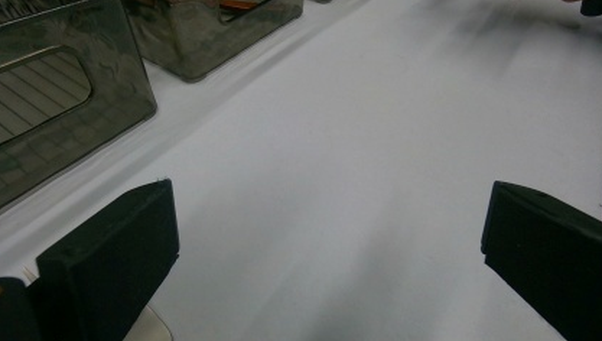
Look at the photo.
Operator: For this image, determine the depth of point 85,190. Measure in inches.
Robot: 6.7 inches
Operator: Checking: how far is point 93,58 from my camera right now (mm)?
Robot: 157 millimeters
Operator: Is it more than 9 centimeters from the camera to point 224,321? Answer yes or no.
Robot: Yes
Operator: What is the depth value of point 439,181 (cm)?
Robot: 19.1 centimeters
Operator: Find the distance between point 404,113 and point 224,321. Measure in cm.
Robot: 17.8 centimeters
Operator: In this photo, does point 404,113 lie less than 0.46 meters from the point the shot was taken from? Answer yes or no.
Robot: Yes
